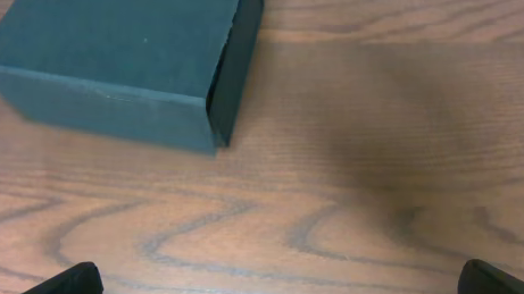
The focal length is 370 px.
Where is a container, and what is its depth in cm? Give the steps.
Position in the image: (119, 43)
Opposite edges: (6, 11), (251, 57)
Size in the image = sqrt((251 - 6)^2 + (57 - 11)^2) = 249 px
Physical size ≈ 22.3 cm
Distance from the camera = focal length * physical size / size in the image = 370 * 22.3 / 249 = 33.1 cm
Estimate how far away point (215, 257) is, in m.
0.340
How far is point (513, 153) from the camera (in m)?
0.354
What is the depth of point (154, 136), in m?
0.359
